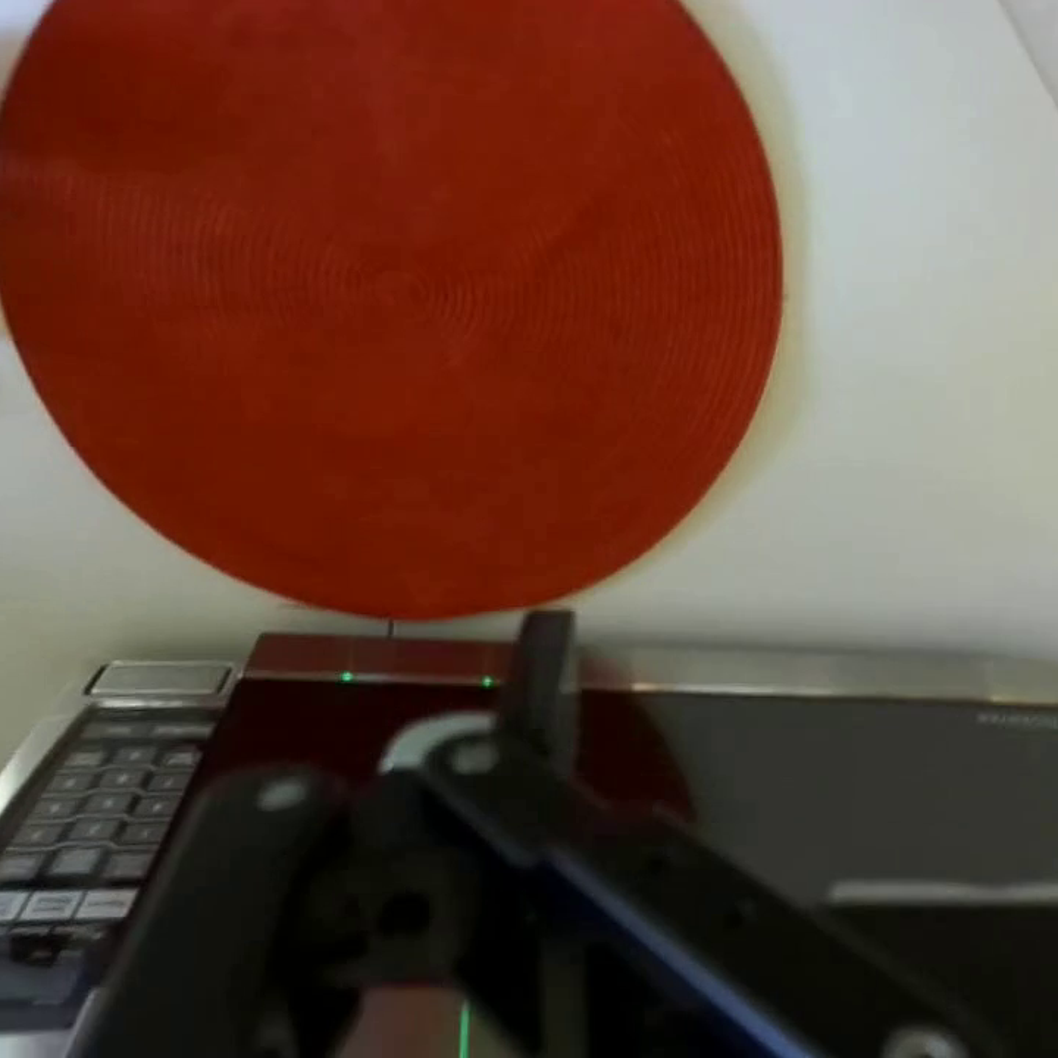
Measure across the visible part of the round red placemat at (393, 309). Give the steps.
Physical span ~ 37.5 cm
Endpoints: (6, 309), (779, 309)
Span in the image = 779 - 6 = 773 px
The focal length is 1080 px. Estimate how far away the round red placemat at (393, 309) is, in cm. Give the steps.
Distance from the camera = focal length * physical span / span in the image = 1080 * 37.5 / 773 = 52.4 cm
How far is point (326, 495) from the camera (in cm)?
57.0
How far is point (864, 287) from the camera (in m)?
0.56
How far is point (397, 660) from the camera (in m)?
0.57
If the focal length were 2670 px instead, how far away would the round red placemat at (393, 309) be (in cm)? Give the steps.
Distance from the camera = focal length * physical span / span in the image = 2670 * 37.5 / 773 = 129.5 cm
